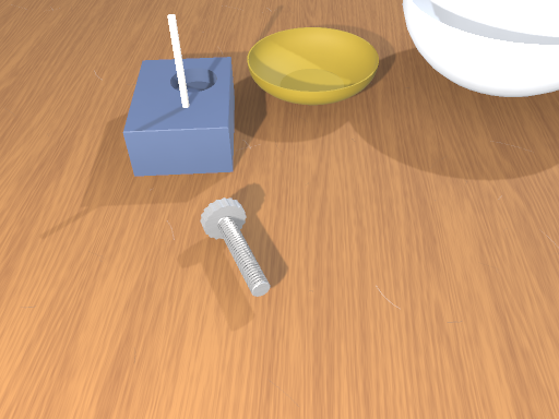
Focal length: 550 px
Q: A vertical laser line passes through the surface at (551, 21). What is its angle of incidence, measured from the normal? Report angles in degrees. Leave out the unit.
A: 50
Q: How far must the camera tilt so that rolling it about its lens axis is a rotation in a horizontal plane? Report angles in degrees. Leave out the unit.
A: 46
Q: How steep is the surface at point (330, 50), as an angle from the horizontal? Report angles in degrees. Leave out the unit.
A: 40
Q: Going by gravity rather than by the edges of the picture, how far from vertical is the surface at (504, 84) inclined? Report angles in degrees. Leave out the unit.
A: 34
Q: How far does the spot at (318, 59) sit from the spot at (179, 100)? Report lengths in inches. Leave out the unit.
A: 5
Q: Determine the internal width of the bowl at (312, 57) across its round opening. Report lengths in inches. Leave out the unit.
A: 4
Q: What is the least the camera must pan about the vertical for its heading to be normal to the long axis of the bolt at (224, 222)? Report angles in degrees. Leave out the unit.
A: 66
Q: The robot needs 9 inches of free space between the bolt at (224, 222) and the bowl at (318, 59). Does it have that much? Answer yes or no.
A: No.
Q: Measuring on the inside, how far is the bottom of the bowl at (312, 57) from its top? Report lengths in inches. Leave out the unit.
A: 1
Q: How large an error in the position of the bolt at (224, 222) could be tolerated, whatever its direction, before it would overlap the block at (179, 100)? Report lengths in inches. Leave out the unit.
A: 2
